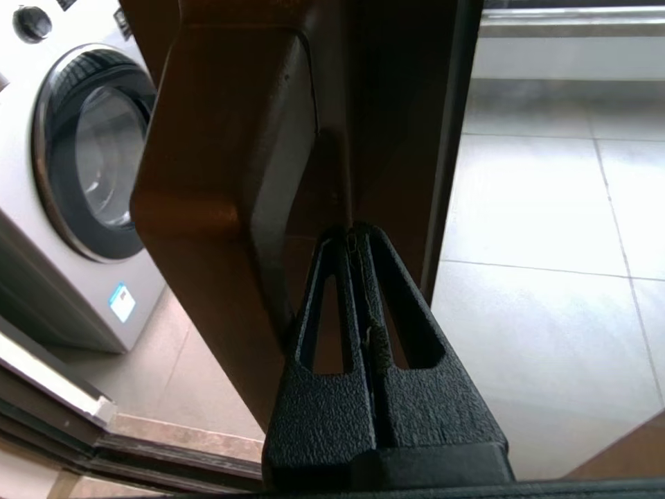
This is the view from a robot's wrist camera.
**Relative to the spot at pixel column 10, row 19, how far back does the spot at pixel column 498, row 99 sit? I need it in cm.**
roughly 82.5 centimetres

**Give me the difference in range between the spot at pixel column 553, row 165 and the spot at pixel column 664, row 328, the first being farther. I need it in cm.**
roughly 30.3 centimetres

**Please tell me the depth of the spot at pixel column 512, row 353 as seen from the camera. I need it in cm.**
roughly 110.0 centimetres

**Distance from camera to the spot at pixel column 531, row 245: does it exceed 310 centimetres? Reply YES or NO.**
NO

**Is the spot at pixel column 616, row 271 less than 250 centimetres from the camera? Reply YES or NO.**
YES

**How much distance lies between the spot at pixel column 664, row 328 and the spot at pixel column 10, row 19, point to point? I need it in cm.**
roughly 151.6 centimetres

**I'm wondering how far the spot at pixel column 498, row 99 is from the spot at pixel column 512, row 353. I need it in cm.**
roughly 89.6 centimetres

